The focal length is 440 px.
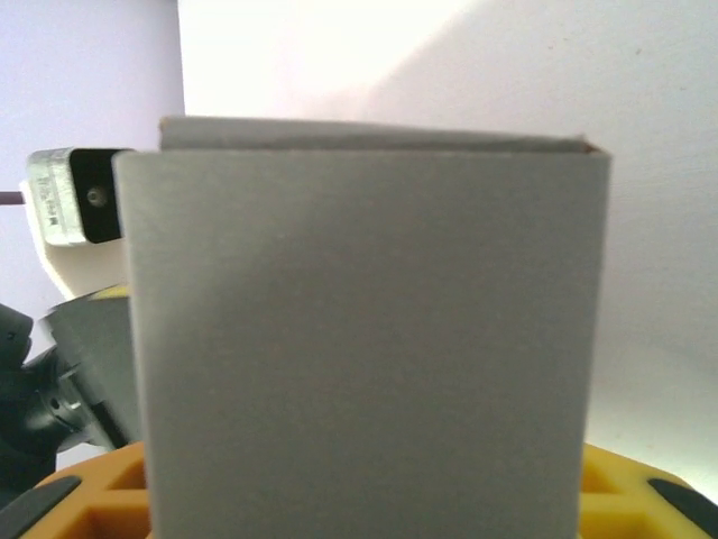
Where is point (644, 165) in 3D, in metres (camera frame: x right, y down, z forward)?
(0.074, -0.027, 0.114)

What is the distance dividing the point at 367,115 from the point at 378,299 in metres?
0.197

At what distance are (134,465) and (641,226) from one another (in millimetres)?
127

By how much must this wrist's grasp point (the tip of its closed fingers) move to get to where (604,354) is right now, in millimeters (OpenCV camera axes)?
(70, -11, 34)

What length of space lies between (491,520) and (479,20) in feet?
0.531

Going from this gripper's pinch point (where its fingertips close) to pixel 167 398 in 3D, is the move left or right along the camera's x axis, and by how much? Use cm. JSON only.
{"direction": "left", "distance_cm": 2.1}

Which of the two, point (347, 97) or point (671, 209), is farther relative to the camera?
point (347, 97)

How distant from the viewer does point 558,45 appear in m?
0.132

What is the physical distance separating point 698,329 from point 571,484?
83 mm

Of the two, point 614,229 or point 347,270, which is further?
point 614,229

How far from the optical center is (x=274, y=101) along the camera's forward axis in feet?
1.091

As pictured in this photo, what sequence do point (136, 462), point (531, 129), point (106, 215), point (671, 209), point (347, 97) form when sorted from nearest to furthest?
point (136, 462), point (671, 209), point (531, 129), point (106, 215), point (347, 97)

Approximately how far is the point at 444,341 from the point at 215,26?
0.511m

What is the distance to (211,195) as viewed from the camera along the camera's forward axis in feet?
0.137

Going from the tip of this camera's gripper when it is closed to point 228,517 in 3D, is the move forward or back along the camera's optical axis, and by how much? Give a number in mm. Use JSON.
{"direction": "back", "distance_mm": 45}

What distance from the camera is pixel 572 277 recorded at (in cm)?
4.5

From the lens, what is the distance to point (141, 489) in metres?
0.066

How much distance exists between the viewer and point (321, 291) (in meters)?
0.044

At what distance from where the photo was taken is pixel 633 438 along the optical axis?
122mm

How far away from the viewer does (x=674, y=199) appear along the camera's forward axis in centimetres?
10.9

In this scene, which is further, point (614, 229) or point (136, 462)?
point (614, 229)

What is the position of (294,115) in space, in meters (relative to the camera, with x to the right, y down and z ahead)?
(-0.046, -0.106, 0.301)

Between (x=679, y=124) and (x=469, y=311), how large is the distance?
0.099m

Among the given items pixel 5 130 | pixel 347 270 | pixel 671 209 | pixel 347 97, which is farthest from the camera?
pixel 5 130

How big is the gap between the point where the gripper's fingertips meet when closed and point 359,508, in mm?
45

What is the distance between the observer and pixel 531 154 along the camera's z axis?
4.3 centimetres

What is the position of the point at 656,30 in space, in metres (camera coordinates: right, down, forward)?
(0.074, -0.060, 0.109)
